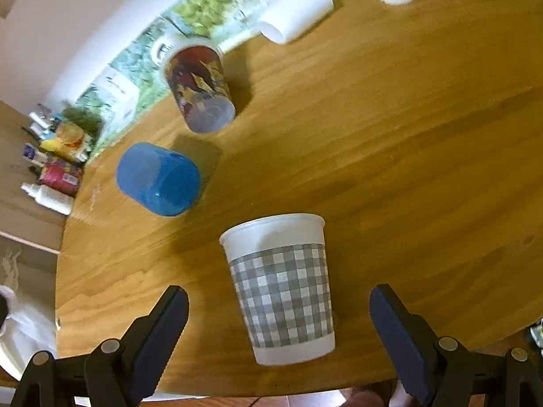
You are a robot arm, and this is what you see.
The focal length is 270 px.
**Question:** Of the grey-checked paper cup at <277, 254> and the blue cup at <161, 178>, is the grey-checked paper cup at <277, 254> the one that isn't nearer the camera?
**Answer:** no

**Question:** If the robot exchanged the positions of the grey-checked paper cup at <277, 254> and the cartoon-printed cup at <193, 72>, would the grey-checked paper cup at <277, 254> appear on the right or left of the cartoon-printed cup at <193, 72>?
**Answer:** left

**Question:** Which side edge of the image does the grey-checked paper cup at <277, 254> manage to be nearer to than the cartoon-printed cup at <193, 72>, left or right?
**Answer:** right

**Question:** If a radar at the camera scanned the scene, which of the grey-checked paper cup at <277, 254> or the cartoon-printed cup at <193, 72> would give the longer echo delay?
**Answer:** the cartoon-printed cup

